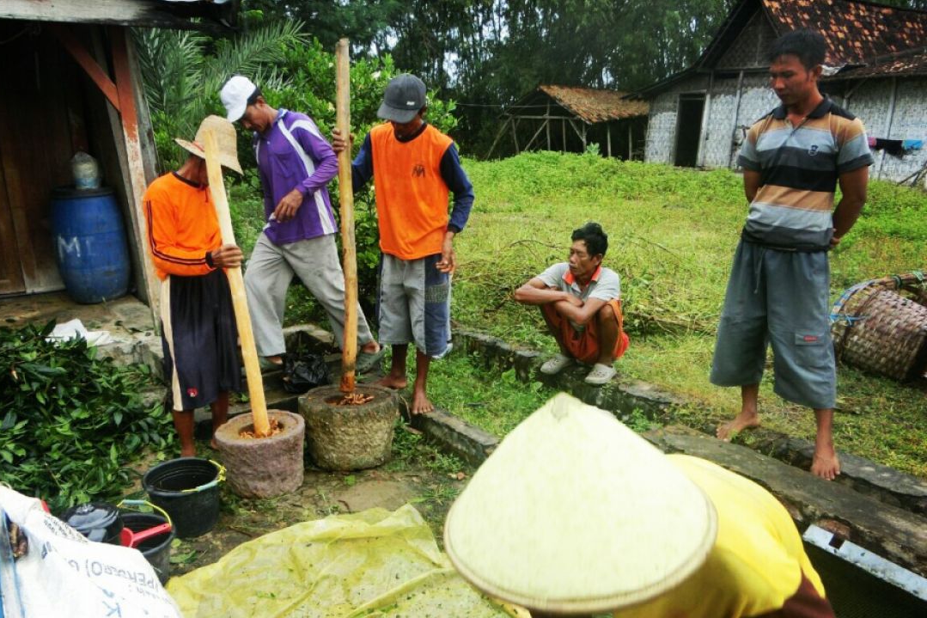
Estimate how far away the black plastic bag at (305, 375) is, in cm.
447.3
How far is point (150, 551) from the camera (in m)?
2.82
